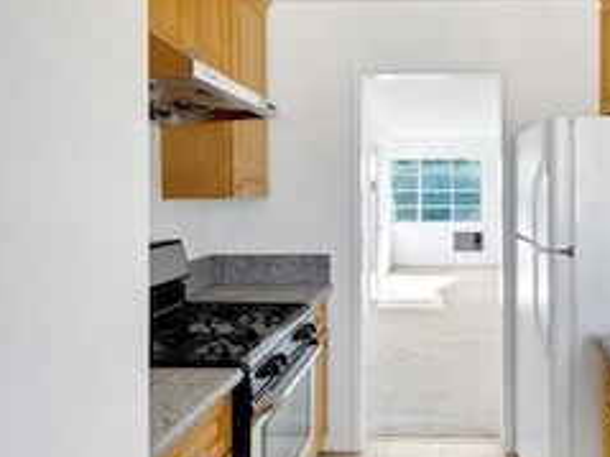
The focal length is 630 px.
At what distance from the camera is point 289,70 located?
3.34m

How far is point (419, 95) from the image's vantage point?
725cm

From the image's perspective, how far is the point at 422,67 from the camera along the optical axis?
10.4ft

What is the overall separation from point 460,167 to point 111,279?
9587mm

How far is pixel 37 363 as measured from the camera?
754 millimetres

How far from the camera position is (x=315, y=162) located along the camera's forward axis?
11.0 feet

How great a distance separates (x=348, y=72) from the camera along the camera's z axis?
328cm

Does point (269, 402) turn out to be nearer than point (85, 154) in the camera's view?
No

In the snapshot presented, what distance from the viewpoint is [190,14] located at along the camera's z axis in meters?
2.34

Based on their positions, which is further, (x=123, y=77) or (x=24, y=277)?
(x=123, y=77)

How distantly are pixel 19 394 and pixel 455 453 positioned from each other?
301 centimetres

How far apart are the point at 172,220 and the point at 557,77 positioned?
6.65 ft

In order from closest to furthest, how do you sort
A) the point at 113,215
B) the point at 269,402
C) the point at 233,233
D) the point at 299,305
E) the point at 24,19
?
the point at 24,19 < the point at 113,215 < the point at 269,402 < the point at 299,305 < the point at 233,233

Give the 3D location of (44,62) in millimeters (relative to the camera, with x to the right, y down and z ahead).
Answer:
(-277, -187, 758)

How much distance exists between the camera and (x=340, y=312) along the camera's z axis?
336 centimetres

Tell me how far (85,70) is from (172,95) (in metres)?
1.35

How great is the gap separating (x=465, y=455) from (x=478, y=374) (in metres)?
1.45

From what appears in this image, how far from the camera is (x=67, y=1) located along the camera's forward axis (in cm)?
80

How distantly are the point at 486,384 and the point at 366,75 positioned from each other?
2.43 metres

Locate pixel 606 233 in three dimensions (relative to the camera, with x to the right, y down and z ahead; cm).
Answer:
(106, 2, 205)

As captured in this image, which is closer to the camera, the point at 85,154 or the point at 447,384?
the point at 85,154

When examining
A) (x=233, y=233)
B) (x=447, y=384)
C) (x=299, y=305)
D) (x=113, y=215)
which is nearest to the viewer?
(x=113, y=215)

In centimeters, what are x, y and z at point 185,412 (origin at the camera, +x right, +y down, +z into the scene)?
(-24, 40, 150)
